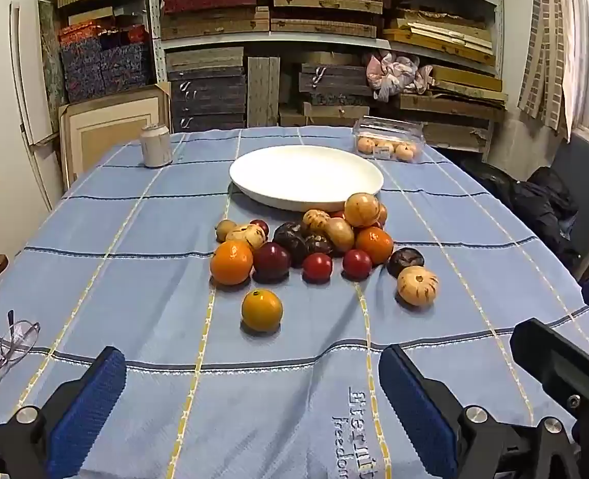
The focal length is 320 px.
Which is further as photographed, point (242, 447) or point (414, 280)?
point (414, 280)

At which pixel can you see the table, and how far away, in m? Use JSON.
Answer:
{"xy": [129, 228], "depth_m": 0.418}

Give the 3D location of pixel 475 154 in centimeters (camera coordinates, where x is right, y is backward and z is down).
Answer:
(113.3, -167.4, -52.9)

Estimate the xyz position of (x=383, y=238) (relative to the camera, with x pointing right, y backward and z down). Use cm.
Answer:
(10.5, -36.4, -0.2)

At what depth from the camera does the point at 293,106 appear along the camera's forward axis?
1.676 meters

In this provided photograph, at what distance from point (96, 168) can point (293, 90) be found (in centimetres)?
126.1

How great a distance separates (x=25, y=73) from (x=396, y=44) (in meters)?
1.875

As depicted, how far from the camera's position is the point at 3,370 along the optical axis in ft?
0.636

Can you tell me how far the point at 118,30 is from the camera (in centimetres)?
134.3

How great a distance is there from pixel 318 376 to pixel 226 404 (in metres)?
0.076

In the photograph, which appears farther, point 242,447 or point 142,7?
point 142,7

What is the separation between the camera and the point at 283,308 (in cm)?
31.2

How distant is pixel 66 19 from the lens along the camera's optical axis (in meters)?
1.120

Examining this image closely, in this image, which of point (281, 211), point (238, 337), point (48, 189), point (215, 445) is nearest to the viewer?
point (215, 445)

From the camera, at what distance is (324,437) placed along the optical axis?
0.192 meters

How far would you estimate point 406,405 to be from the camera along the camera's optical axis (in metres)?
0.090

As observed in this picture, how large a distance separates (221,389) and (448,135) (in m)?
1.746

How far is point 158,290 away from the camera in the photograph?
12.59 inches
